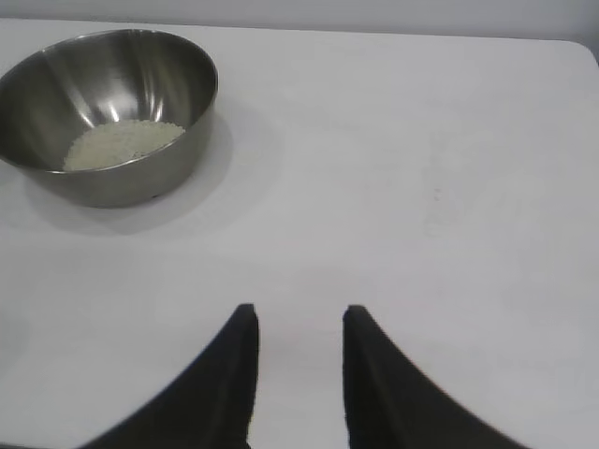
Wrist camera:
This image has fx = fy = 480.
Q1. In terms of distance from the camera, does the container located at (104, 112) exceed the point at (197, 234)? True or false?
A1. true

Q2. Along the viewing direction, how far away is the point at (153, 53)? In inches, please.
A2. 15.5

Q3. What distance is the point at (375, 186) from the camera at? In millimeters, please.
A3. 355

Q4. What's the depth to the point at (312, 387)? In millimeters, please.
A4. 258

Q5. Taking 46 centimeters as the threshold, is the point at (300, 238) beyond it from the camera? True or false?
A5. false

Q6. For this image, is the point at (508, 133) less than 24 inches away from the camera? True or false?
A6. true

